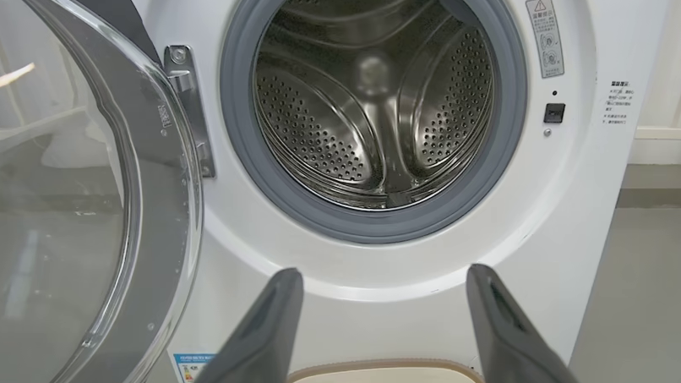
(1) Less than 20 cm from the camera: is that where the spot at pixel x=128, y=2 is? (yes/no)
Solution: no
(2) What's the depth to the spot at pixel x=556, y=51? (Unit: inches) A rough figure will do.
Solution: Estimated at 16 in.
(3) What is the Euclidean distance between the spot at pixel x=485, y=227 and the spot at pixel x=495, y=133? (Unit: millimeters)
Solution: They're about 118 mm apart.
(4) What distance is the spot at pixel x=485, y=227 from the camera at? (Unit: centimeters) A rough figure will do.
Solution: Estimated at 50 cm.
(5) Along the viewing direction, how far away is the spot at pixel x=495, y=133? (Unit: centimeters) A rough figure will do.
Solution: 45 cm or so.
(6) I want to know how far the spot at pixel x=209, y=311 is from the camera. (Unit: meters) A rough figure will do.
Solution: The camera is 0.54 m from the spot at pixel x=209, y=311.
